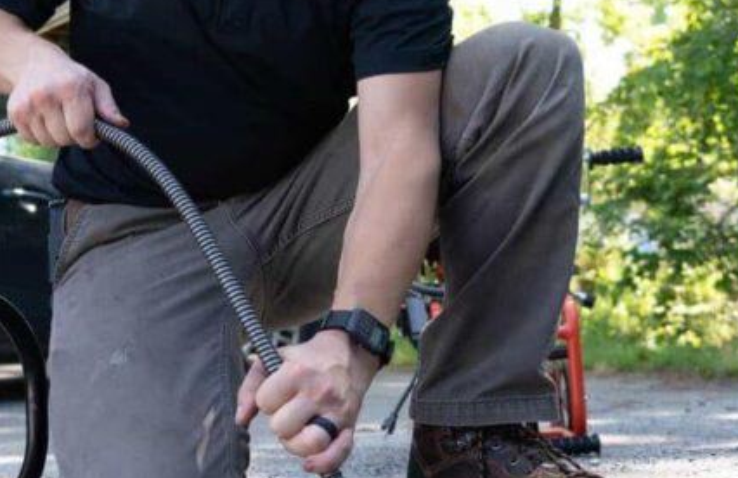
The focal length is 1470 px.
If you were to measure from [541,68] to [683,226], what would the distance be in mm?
6639

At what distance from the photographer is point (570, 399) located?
149 inches

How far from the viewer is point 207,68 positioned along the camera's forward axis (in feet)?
7.57

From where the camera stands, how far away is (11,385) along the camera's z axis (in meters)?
6.54

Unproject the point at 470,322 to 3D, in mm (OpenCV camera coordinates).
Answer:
(153, 127, 2292)

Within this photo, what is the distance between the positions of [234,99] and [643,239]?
268 inches

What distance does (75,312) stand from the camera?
2.35m

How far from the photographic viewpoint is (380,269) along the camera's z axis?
1.99 metres

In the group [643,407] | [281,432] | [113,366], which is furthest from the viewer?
[643,407]

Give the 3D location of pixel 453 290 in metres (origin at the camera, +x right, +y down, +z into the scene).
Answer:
(0.13, 0.08, 2.32)

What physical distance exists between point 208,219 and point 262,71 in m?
0.28

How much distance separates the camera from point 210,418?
85.8 inches

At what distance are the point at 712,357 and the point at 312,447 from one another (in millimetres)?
5750

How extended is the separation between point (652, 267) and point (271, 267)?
6.50 meters

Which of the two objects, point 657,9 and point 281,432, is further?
point 657,9

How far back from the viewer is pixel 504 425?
7.43 ft

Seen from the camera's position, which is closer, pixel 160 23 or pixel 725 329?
pixel 160 23

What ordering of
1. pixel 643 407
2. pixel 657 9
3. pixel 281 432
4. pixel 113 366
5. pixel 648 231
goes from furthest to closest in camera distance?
pixel 657 9 → pixel 648 231 → pixel 643 407 → pixel 113 366 → pixel 281 432

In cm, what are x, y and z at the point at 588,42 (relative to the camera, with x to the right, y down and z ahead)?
(323, -292, 2198)

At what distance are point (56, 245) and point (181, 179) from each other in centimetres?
32

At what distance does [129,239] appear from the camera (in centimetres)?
241

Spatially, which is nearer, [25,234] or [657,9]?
[25,234]

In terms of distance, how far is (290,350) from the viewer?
182 cm
